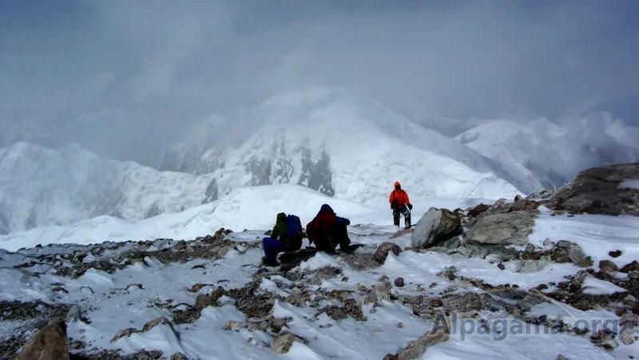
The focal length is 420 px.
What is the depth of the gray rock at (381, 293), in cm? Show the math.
Endpoints: (373, 293), (391, 287)
Actual size ≈ 29.8 cm
Size in the image = √((391 − 373)² + (293 − 287)²) = 19 px
Distance = focal length × actual size / size in the image = 420 × 29.8 / 19 = 658.7 cm
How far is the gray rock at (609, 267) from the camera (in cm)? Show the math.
Endpoints: (598, 263), (618, 270)
Actual size ≈ 34.3 cm
Size in the image = √((618 − 598)² + (270 − 263)²) = 21 px
Distance = focal length × actual size / size in the image = 420 × 34.3 / 21 = 686.0 cm
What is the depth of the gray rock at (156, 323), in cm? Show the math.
Endpoints: (141, 329), (172, 324)
Actual size ≈ 38.5 cm
Size in the image = √((172 − 141)² + (329 − 324)²) = 31 px
Distance = focal length × actual size / size in the image = 420 × 38.5 / 31 = 521.6 cm
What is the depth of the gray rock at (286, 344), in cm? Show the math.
Endpoints: (272, 350), (297, 335)
Actual size ≈ 32.9 cm
Size in the image = √((297 − 272)² + (350 − 335)²) = 29 px
Distance = focal length × actual size / size in the image = 420 × 32.9 / 29 = 476.5 cm
